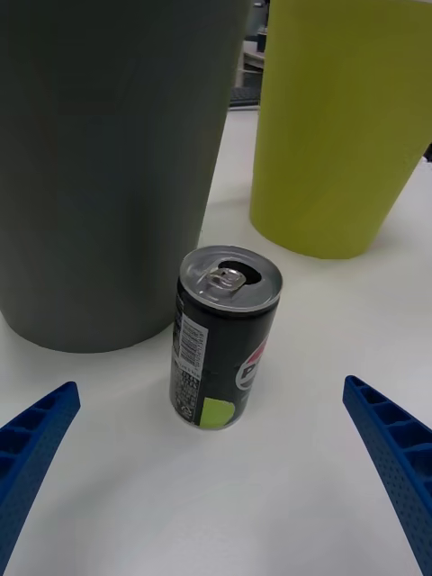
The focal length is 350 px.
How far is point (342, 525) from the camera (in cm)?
18.6
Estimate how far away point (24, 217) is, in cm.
17.5
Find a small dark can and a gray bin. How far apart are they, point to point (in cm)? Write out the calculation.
Small dark can: pixel (222, 349), depth ≈ 17.3 cm
Gray bin: pixel (109, 162), depth ≈ 16.2 cm
Difference across the image ≈ 10.2 cm
Depth difference = 17.3 − 16.2 = 1.1 cm
Total distance = √(difference across the image² + depth difference²) = √(10.2² + 1.1²) = 10.3 cm
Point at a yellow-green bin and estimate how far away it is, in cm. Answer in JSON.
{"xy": [339, 121], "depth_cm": 29.8}
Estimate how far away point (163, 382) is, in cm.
24.3
